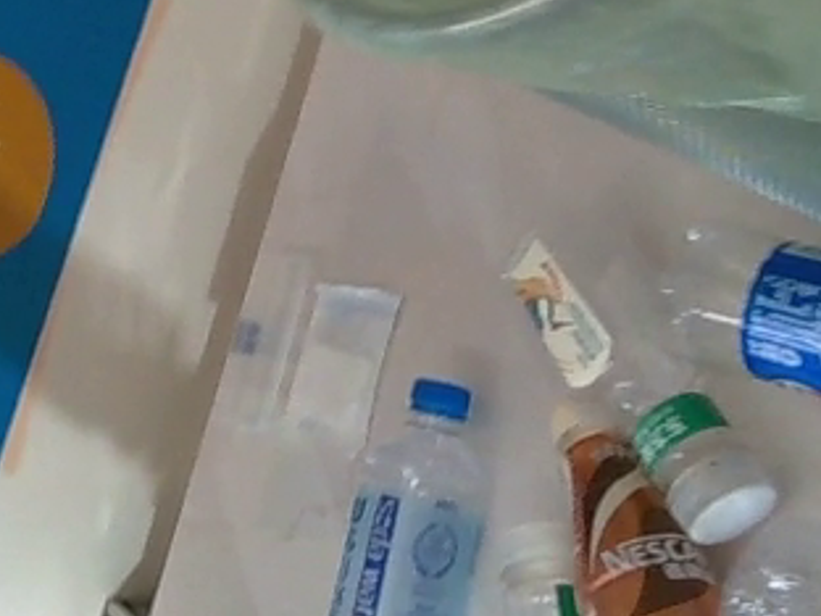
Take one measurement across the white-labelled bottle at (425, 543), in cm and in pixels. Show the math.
Physical size ≈ 6.8 cm
Edges: (349, 526), (478, 555)
Apparent size = sqrt((478 - 349)^2 + (555 - 526)^2) = 132 px
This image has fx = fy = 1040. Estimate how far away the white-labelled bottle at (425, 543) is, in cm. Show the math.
Distance = focal length * physical size / apparent size = 1040 * 6.8 / 132 = 53.6 cm
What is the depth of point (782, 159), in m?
0.287
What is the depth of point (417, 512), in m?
0.524
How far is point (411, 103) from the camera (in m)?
0.736
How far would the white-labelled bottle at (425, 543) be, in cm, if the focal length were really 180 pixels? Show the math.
Distance = focal length * physical size / apparent size = 180 * 6.8 / 132 = 9.3 cm
